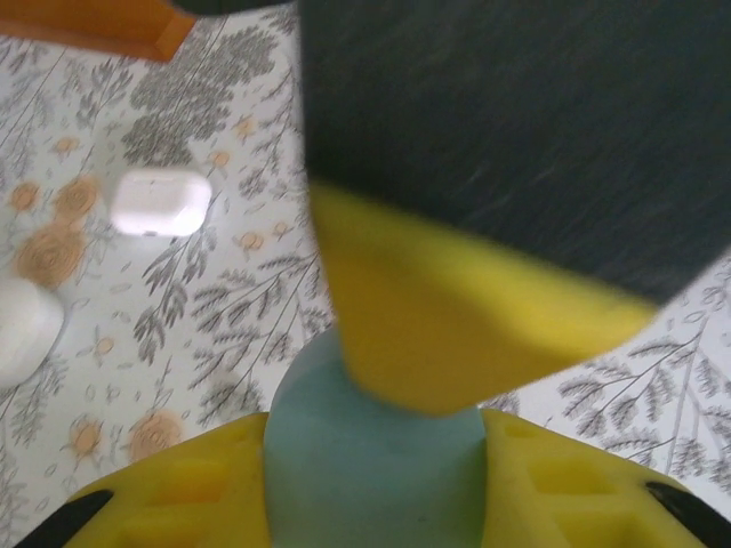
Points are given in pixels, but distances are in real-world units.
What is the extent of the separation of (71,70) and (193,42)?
98 millimetres

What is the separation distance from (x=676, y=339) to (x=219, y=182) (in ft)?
0.90

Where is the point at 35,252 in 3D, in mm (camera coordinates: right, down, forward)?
(-210, -14, 278)

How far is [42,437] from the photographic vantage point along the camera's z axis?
0.756ft

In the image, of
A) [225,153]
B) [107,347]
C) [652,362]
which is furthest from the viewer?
[225,153]

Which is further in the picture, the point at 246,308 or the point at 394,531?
the point at 246,308

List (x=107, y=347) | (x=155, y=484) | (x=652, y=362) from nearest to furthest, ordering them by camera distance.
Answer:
(x=155, y=484)
(x=652, y=362)
(x=107, y=347)

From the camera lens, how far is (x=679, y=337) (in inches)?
8.70

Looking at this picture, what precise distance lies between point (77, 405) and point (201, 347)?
0.07m

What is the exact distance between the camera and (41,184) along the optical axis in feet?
0.98

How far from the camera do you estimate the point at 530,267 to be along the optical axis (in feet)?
0.14

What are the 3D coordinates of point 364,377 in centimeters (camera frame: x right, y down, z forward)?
(-0.1, 1.5, 6.6)

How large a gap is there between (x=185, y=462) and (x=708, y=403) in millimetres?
237

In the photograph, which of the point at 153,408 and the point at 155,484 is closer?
the point at 155,484

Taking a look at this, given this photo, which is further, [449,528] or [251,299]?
[251,299]

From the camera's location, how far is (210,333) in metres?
0.24

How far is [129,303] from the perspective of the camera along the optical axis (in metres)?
0.26

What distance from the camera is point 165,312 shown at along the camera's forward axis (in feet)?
0.83

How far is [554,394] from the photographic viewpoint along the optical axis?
0.22 m

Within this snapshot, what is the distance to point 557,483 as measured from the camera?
0.219ft

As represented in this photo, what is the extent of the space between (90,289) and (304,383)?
244 millimetres

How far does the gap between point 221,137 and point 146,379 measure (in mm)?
164

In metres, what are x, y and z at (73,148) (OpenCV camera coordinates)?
(-0.208, -0.089, 0.310)
